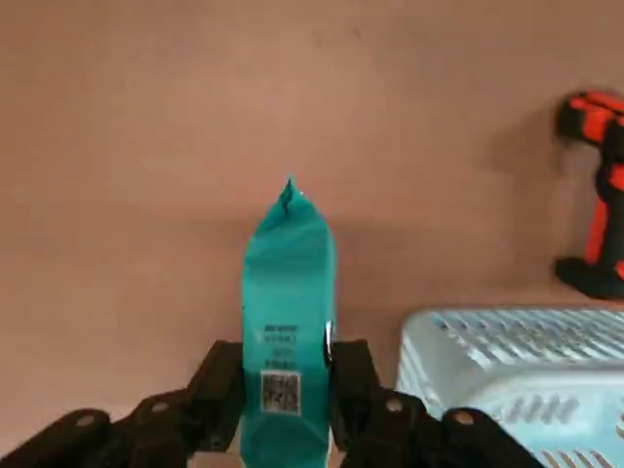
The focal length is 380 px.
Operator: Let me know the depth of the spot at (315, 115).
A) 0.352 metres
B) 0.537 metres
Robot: A
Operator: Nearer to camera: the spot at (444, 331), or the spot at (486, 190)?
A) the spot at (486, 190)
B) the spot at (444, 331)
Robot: B
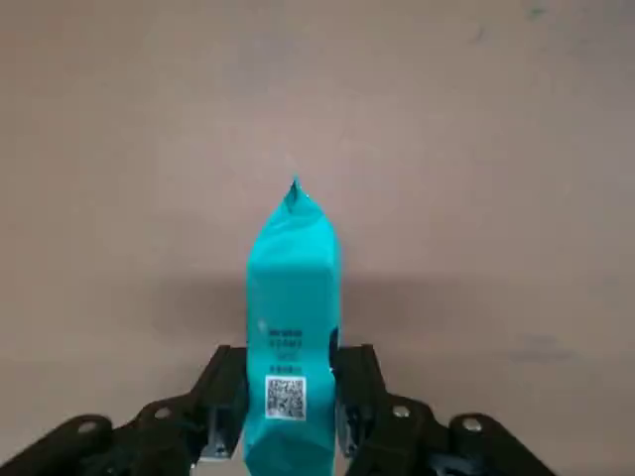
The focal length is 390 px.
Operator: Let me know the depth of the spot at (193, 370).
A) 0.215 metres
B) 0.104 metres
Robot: A
